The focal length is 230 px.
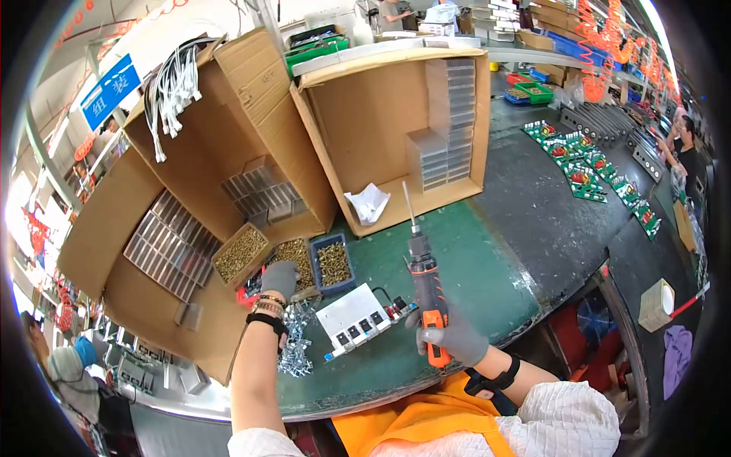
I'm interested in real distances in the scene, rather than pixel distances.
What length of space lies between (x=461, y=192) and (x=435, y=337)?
0.490 metres

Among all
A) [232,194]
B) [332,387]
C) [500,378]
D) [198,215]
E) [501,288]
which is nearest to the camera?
[500,378]

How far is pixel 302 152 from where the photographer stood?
0.506m

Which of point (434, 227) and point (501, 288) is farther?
point (434, 227)

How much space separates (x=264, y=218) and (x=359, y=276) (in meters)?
0.389

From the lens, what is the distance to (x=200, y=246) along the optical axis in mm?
625

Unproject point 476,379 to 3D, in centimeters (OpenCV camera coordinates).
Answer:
(20.2, 29.0, 31.7)

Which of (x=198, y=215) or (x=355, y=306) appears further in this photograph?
(x=198, y=215)

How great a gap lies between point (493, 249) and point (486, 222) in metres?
0.091

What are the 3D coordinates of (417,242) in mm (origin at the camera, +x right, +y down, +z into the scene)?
(76, 32, 335)

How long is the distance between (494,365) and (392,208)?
51.0 cm

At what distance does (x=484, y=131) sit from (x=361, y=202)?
418mm

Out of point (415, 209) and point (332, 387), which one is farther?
point (415, 209)

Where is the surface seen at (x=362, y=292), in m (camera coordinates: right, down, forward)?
(-0.005, 0.128, 0.401)

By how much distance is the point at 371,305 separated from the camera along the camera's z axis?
38.4 centimetres

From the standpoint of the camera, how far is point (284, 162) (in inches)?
18.51

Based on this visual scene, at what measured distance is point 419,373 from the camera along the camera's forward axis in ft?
1.325

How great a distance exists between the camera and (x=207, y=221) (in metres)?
0.596

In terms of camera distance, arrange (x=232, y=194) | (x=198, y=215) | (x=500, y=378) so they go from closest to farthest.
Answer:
(x=500, y=378) → (x=198, y=215) → (x=232, y=194)

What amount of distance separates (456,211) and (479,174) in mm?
143

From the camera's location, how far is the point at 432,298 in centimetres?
32.4

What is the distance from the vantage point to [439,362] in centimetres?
31.7

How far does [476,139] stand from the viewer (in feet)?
1.896
